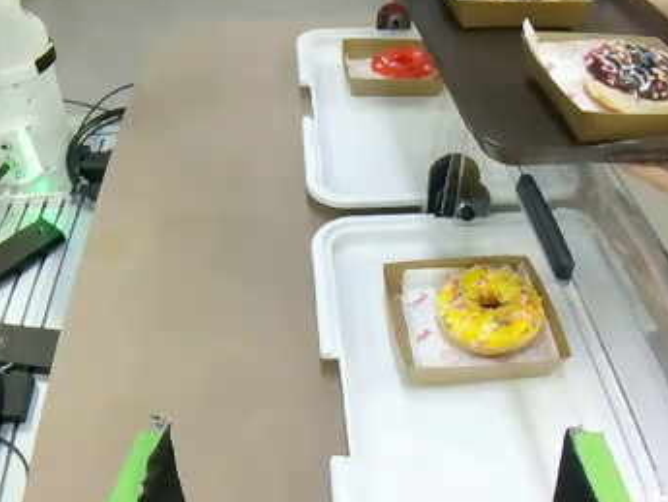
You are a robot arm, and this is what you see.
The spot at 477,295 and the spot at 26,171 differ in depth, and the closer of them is the spot at 477,295.
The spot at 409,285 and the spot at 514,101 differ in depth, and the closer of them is the spot at 514,101.
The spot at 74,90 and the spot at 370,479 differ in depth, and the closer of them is the spot at 370,479.
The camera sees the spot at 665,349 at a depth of 0.579 m.
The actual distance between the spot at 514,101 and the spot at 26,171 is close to 0.783 m.
